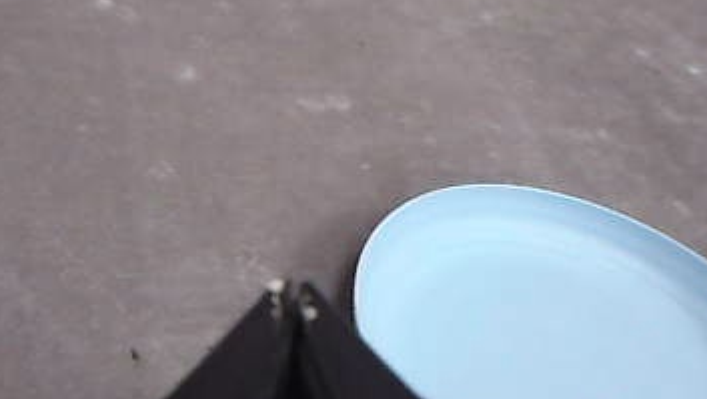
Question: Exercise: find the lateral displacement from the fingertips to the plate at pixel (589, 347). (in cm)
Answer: right by 12.7

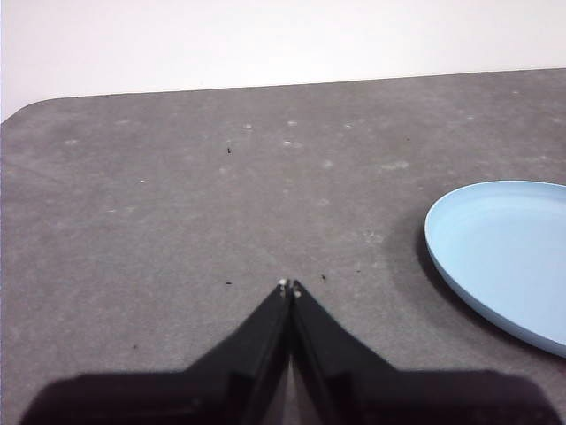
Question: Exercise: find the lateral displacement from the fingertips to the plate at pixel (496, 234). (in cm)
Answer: right by 17.8

